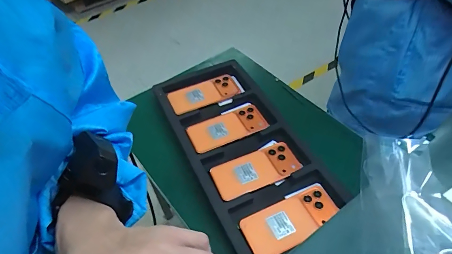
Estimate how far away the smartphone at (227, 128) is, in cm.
66.8
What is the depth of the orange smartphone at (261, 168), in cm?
59.3
